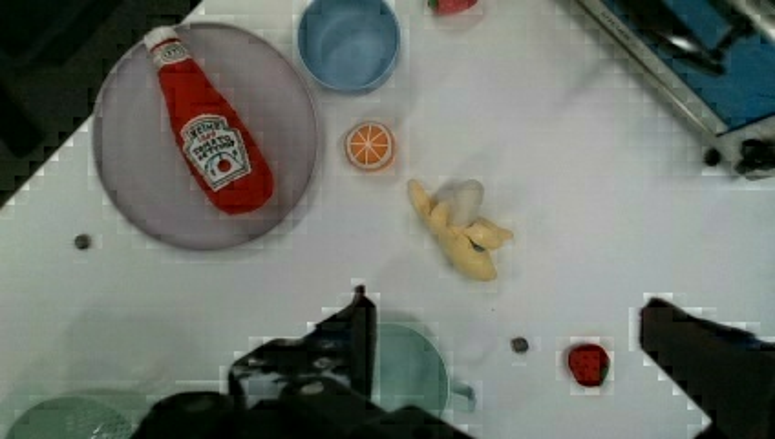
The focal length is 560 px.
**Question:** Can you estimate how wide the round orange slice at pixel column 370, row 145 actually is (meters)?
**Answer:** Maybe 0.050 m.

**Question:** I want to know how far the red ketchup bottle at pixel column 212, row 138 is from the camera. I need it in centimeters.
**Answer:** Close to 52.9 cm.

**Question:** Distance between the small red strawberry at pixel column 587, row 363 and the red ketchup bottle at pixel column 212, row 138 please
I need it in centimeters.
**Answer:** Around 44.7 cm, point to point.

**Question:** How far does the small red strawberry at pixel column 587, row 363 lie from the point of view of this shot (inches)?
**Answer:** About 23.8 in from the camera.

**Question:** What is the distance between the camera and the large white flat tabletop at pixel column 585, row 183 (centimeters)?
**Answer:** The large white flat tabletop at pixel column 585, row 183 sits about 62.5 cm away.

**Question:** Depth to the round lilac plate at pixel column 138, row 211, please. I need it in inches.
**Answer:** About 23.1 in from the camera.

